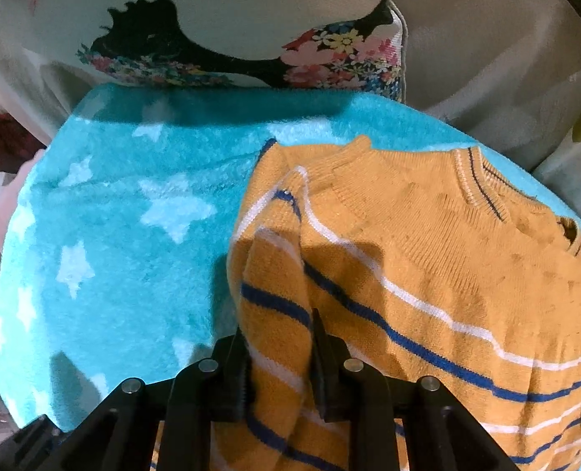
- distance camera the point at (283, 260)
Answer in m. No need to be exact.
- Around 0.10 metres
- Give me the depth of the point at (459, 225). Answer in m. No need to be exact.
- Around 0.13 metres
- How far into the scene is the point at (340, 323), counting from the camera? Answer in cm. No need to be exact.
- Around 11 centimetres
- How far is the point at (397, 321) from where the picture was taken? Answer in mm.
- Around 110 millimetres
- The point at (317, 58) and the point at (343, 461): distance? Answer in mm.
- Around 230 millimetres
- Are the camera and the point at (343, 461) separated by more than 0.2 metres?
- No
